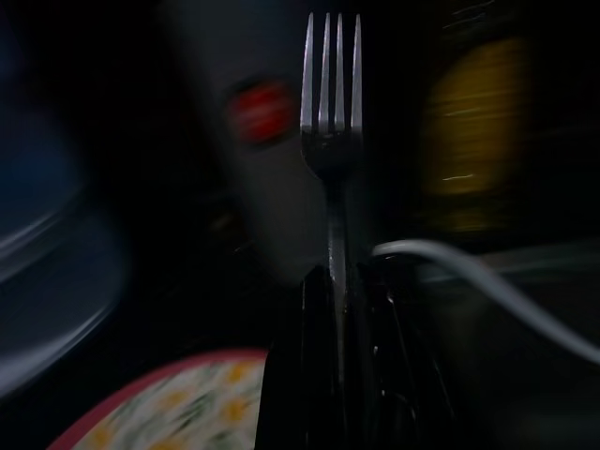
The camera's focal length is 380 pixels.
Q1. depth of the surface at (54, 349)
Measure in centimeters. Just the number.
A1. 30.7

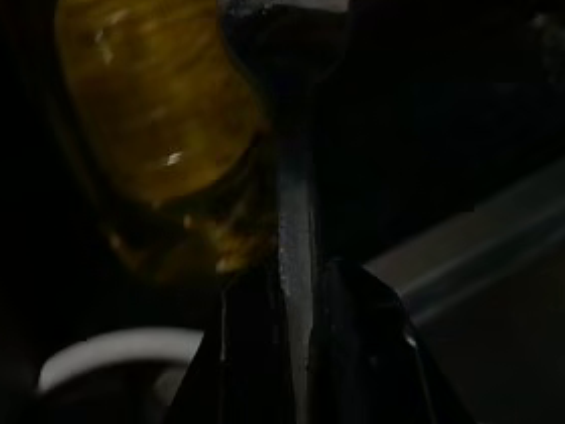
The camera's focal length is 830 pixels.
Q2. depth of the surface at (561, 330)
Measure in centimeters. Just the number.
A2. 34.7

